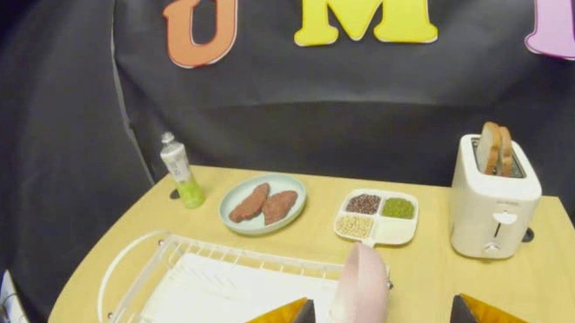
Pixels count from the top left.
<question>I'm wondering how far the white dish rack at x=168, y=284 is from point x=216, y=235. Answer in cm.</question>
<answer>approximately 17.4 centimeters</answer>
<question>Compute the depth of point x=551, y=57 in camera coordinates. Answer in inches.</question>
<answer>approximately 15.3 inches</answer>
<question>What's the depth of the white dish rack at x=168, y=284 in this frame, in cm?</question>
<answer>approximately 45.5 centimeters</answer>
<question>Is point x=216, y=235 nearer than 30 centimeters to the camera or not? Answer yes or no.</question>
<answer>no</answer>
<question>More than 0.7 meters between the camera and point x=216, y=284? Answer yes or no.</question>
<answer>no</answer>
